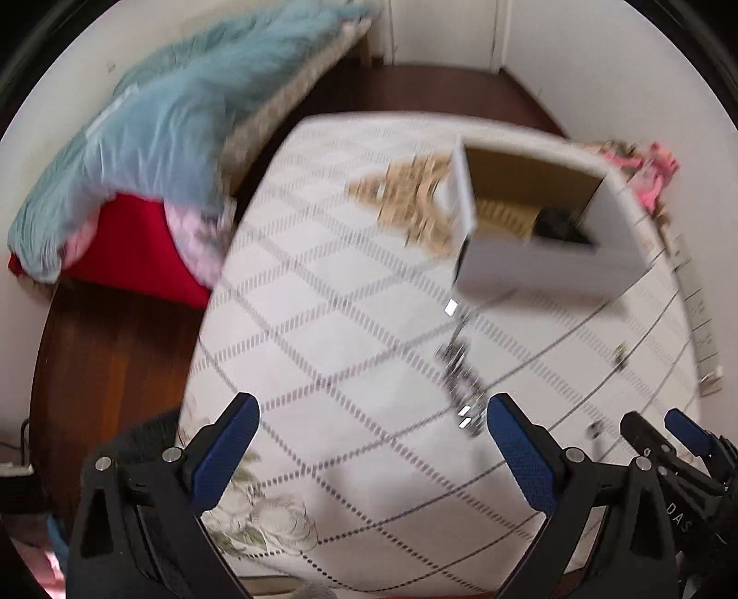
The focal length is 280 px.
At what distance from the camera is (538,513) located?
0.476 ft

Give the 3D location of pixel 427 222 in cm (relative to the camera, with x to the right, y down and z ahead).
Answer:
(5.5, -8.7, 26.1)

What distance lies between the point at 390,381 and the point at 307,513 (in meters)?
0.12

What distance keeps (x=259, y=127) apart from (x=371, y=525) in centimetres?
62.2

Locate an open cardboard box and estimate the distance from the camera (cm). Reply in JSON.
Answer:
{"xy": [544, 258], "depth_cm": 17.3}

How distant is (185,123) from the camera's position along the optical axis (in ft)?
0.83

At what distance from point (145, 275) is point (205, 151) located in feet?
1.19

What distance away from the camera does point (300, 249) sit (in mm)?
258

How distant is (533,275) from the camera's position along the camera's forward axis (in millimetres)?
196

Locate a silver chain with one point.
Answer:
[459, 373]

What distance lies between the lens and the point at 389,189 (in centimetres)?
28.5

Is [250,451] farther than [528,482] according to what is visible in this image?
Yes

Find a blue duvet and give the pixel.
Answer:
(152, 134)

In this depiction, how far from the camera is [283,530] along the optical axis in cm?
15.6

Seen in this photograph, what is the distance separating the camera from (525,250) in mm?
168

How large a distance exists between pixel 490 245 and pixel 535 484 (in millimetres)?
147

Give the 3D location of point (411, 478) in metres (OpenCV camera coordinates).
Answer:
(0.028, 0.115, 0.171)

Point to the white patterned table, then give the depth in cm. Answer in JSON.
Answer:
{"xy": [323, 323], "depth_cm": 22.5}

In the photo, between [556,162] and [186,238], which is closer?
[556,162]

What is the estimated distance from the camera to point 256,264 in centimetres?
25.6

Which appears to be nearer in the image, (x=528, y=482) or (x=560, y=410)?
(x=528, y=482)
